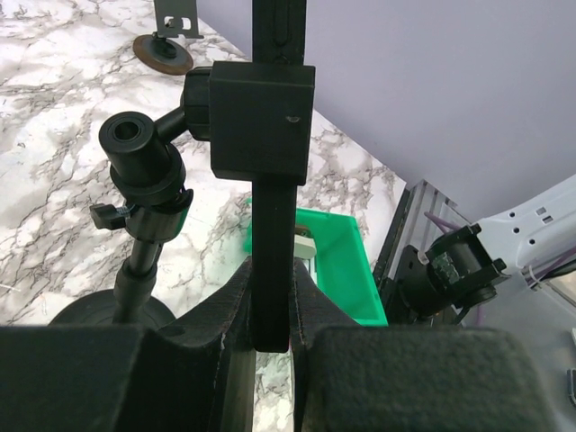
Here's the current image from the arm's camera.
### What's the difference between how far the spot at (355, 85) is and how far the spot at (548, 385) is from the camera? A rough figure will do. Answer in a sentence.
Along the optical axis, the spot at (355, 85) lies beyond the spot at (548, 385) by 13 cm.

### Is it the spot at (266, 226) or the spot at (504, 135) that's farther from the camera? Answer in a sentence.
Of the spot at (266, 226) and the spot at (504, 135), the one farther from the camera is the spot at (504, 135).

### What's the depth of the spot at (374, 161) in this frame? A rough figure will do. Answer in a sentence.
The camera sees the spot at (374, 161) at a depth of 70 cm.

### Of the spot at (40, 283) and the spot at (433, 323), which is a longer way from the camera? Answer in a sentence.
Of the spot at (40, 283) and the spot at (433, 323), the camera is farther from the spot at (433, 323).

